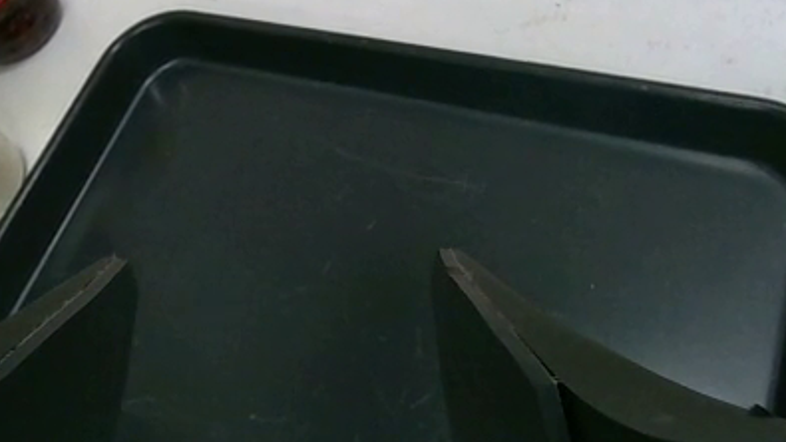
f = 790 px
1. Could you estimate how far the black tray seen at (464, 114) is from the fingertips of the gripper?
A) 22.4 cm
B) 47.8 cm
A
